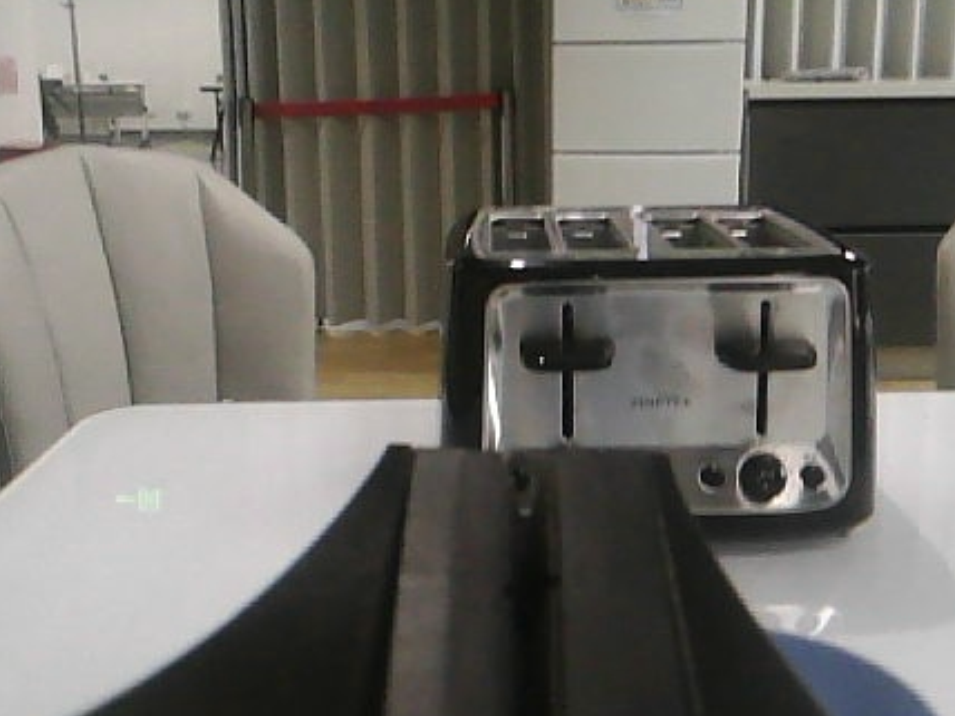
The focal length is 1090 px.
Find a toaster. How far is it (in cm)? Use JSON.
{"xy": [701, 335], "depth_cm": 63.7}
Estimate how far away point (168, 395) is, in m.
1.669
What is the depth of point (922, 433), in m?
0.854
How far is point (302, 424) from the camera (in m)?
0.890
